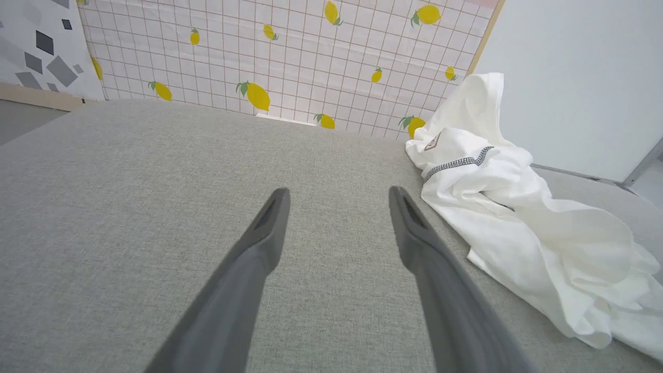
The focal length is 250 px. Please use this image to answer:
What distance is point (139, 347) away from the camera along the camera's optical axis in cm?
13.8

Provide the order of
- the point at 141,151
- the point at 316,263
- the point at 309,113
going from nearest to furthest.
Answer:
the point at 316,263 < the point at 141,151 < the point at 309,113

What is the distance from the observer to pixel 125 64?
2.736ft

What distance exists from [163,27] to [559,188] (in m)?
1.080

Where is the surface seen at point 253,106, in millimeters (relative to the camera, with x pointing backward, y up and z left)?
(-909, 257, 275)

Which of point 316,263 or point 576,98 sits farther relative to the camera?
point 576,98

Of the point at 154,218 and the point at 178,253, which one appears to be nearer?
the point at 178,253

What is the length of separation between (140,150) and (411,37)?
0.777m

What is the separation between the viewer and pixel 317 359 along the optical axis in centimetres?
15.0

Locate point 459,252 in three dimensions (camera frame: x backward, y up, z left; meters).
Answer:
(-0.233, -0.070, -0.121)

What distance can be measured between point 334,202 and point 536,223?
20.6 centimetres

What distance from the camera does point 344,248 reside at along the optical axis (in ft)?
0.701

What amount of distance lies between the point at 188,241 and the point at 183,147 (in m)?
0.143

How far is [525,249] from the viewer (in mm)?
202

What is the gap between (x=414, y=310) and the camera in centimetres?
18.2

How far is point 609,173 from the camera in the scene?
1.210m

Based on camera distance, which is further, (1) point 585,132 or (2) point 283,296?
(1) point 585,132

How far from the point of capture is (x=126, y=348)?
13.6cm

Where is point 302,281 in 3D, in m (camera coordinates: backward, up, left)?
(-0.185, -0.076, 0.020)

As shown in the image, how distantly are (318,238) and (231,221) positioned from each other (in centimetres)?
7.6

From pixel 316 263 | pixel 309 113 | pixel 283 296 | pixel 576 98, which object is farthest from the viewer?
pixel 576 98

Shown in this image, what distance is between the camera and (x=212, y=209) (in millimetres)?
224

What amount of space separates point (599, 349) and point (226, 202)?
33.2cm
